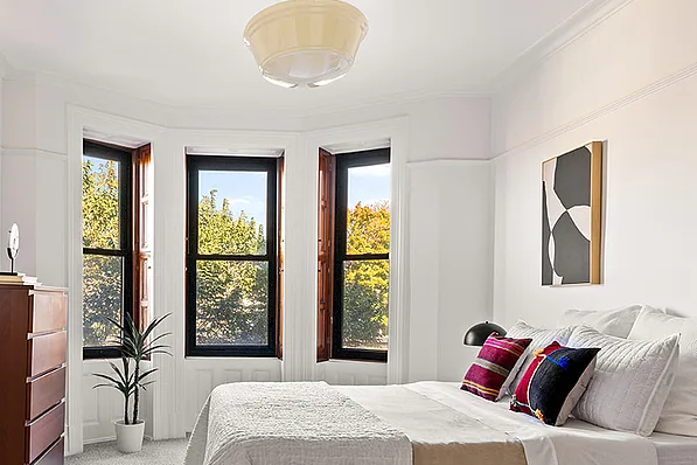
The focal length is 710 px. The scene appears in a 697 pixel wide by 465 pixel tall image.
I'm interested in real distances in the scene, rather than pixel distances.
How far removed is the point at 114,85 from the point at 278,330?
231cm

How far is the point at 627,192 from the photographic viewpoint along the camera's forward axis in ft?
12.7

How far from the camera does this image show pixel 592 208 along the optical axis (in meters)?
4.11

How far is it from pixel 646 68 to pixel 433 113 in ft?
6.30

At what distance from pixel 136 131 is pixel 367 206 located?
192 cm

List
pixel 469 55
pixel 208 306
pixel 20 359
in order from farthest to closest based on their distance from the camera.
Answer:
pixel 208 306, pixel 469 55, pixel 20 359

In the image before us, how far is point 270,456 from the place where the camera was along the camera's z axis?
230cm

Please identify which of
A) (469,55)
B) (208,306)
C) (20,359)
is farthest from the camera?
(208,306)

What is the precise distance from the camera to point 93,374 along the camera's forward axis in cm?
513

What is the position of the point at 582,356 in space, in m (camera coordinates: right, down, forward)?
(0.93, 0.52, 3.04)

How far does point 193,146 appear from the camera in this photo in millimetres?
5780

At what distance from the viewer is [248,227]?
6.02 metres

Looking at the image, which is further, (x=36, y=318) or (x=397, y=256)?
(x=397, y=256)

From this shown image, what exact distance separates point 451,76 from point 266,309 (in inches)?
90.4

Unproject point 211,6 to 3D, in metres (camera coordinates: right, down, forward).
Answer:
(-0.74, -1.19, 3.88)

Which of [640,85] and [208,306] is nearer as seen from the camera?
[640,85]

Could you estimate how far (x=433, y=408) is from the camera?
329 cm

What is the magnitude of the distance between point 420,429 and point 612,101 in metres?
2.19

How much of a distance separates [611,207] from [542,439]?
1.81 metres

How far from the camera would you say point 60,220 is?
15.9 feet

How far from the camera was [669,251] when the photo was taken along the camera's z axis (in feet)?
11.6

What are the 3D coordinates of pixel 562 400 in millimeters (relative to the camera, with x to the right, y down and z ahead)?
(835, 676, 2953)

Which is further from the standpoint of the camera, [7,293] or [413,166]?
[413,166]
